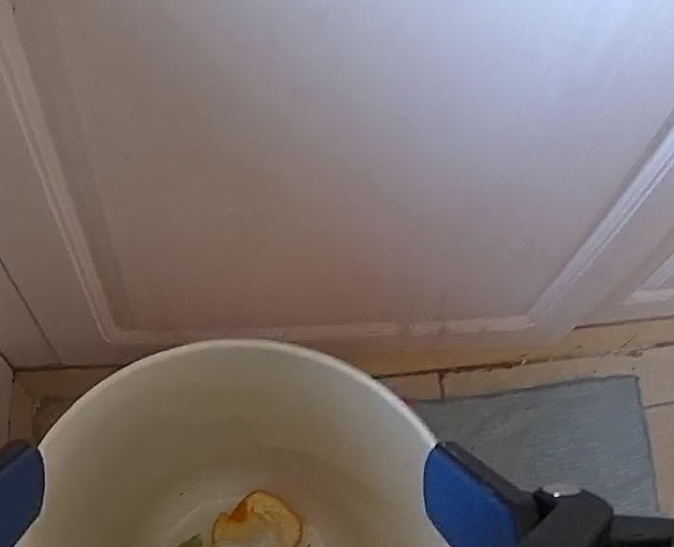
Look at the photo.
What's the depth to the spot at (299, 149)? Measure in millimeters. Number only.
442
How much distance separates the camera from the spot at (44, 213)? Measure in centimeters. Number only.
47.0
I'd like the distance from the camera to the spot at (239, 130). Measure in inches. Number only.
16.4
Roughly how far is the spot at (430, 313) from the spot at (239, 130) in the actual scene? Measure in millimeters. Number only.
350
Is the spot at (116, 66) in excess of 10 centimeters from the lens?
Yes
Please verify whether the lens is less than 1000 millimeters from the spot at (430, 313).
Yes
